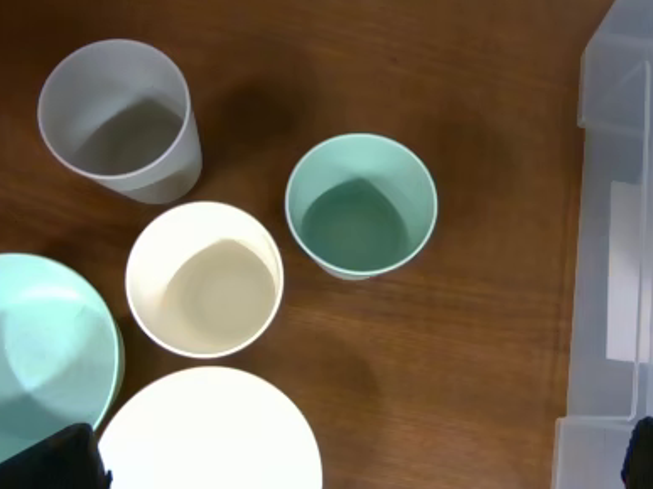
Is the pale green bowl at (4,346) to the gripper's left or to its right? left
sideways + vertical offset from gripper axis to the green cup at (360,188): left: 7 millimeters / down: 43 millimeters
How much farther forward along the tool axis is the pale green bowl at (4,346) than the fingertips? 201 millimeters
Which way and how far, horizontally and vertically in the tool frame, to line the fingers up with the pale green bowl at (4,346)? left: 223 millimeters / down: 121 millimeters
